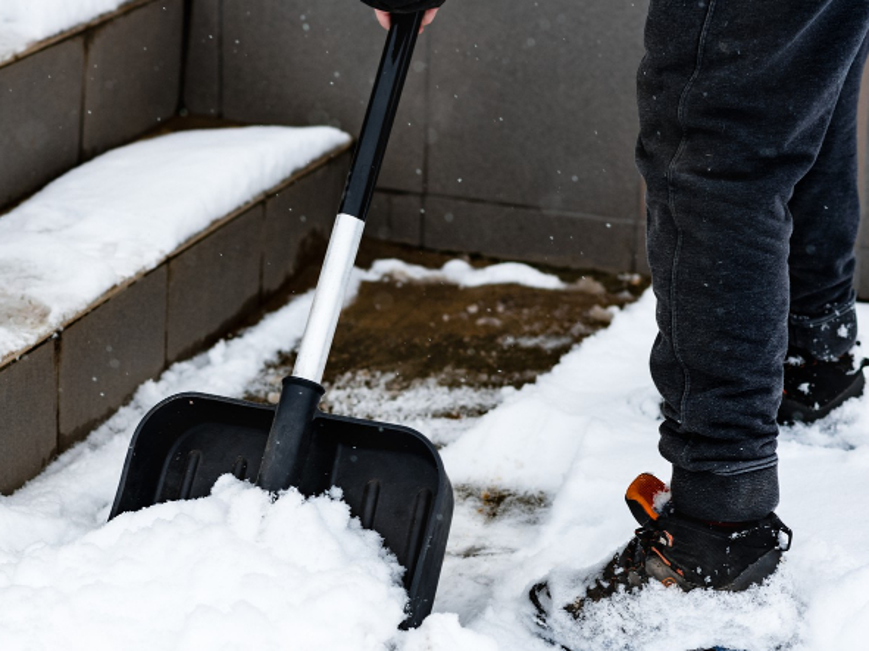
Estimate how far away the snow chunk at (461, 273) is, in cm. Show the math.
Opposite edges: (356, 271), (559, 278)
True size ≈ 31.8 cm
Size in the image = √((559 - 356)² + (278 - 271)²) = 203 px
Focal length ≈ 3250 px
Depth = focal length × true size / size in the image = 3250 × 31.8 / 203 = 509.1 cm
